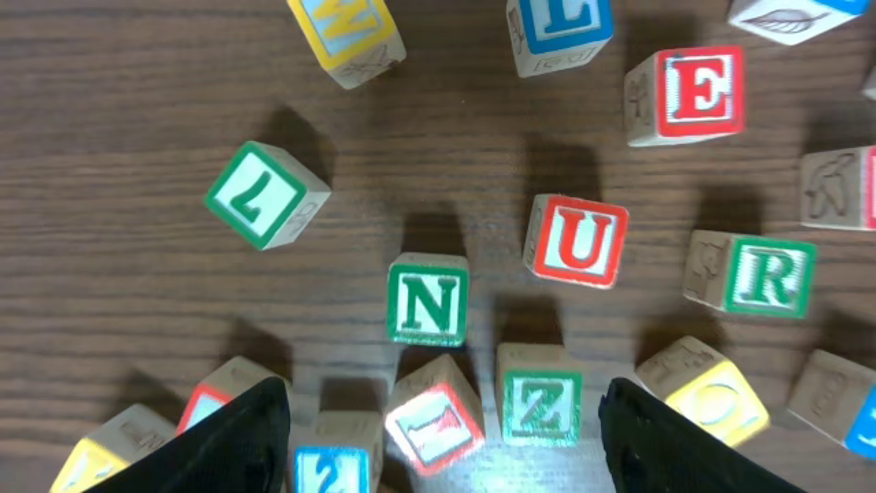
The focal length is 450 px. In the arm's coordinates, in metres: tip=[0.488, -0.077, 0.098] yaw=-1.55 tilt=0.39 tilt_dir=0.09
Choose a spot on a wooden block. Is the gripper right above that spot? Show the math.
Wooden block: at (433, 410)
Spot straight below the gripper: (443, 324)
Gap right in the picture ≈ -0.004 m
Gap up in the picture ≈ -0.034 m
Picture right, in the arm's axes = (cos(yaw), sin(yaw)) = (cos(-1.55), sin(-1.55)) = (0.021, -1.000)
Picture up, in the arm's axes = (-sin(yaw), cos(yaw)) = (1.000, 0.021)
Move = gap right × picture right + gap up × picture up = -0.004 × (0.021, -1.000) + (-0.034) × (1.000, 0.021) = (-0.034, 0.003) m
Target = tip + move = (0.488, -0.077) + (-0.034, 0.003) = (0.454, -0.074) m
Distance to move = √((-0.034)² + 0.003²) = 0.034 m
Lined up (within 0.02 m)? 0.034 ≥ 0.02, so no
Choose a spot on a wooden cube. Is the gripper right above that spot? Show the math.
Wooden cube: at (686, 84)
Spot straight below the gripper: (443, 324)
Gap right in the picture ≈ 0.083 m
Gap up in the picture ≈ 0.086 m
Picture right, in the arm's axes = (cos(yaw), sin(yaw)) = (cos(-1.55), sin(-1.55)) = (0.021, -1.000)
Picture up, in the arm's axes = (-sin(yaw), cos(yaw)) = (1.000, 0.021)
Move = gap right × picture right + gap up × picture up = 0.083 × (0.021, -1.000) + 0.086 × (1.000, 0.021) = (0.088, -0.081) m
Target = tip + move = (0.488, -0.077) + (0.088, -0.081) = (0.576, -0.158) m
Distance to move = √(0.088² + (-0.081)²) = 0.120 m
Lined up (within 0.02 m)? 0.120 ≥ 0.02, so no
